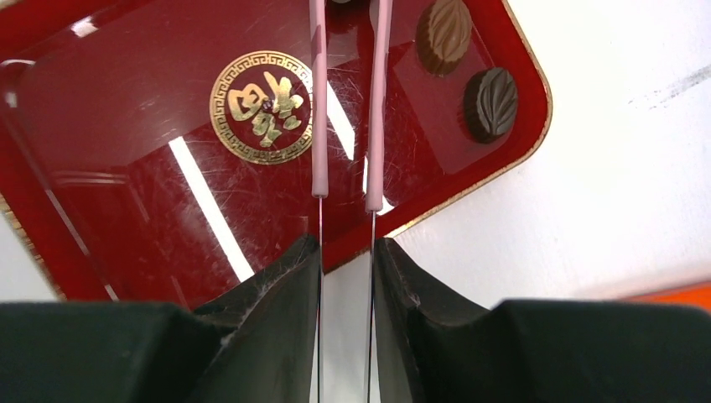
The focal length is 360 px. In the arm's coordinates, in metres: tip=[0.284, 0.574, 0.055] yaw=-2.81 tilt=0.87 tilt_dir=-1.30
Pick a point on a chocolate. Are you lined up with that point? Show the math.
Chocolate: at (443, 41)
Spot straight below the gripper: (343, 237)
Gap right in the image ≈ 0.045 m
Gap up in the image ≈ 0.092 m
Image right, in the arm's axes = (cos(yaw), sin(yaw)) = (cos(-2.81), sin(-2.81)) = (-0.946, -0.326)
Image up, in the arm's axes = (-sin(yaw), cos(yaw)) = (0.326, -0.946)
Move = gap right * image right + gap up * image up = 0.045 * (-0.946, -0.326) + 0.092 * (0.326, -0.946) = (-0.013, -0.102) m
Target = tip + move = (0.284, 0.574) + (-0.013, -0.102) = (0.271, 0.472) m
Length of the move = sqrt((-0.013)^2 + (-0.102)^2) = 0.103 m
Lined up (within 0.02 m)? 0.103 >= 0.02, so no
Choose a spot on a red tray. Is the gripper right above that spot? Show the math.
Red tray: at (158, 201)
Spot straight below the gripper: (343, 237)
Gap right in the image ≈ -0.090 m
Gap up in the image ≈ 0.016 m
Image right, in the arm's axes = (cos(yaw), sin(yaw)) = (cos(-2.81), sin(-2.81)) = (-0.946, -0.326)
Image up, in the arm's axes = (-sin(yaw), cos(yaw)) = (0.326, -0.946)
Move = gap right * image right + gap up * image up = -0.090 * (-0.946, -0.326) + 0.016 * (0.326, -0.946) = (0.090, 0.014) m
Target = tip + move = (0.284, 0.574) + (0.090, 0.014) = (0.374, 0.588) m
Length of the move = sqrt(0.090^2 + 0.014^2) = 0.091 m
Lined up (within 0.02 m)? 0.091 >= 0.02, so no
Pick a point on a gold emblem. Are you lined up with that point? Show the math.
Gold emblem: at (260, 96)
Spot straight below the gripper: (343, 237)
Gap right in the image ≈ -0.041 m
Gap up in the image ≈ 0.068 m
Image right, in the arm's axes = (cos(yaw), sin(yaw)) = (cos(-2.81), sin(-2.81)) = (-0.946, -0.326)
Image up, in the arm's axes = (-sin(yaw), cos(yaw)) = (0.326, -0.946)
Move = gap right * image right + gap up * image up = -0.041 * (-0.946, -0.326) + 0.068 * (0.326, -0.946) = (0.061, -0.051) m
Target = tip + move = (0.284, 0.574) + (0.061, -0.051) = (0.345, 0.523) m
Length of the move = sqrt(0.061^2 + (-0.051)^2) = 0.080 m
Lined up (within 0.02 m)? 0.080 >= 0.02, so no
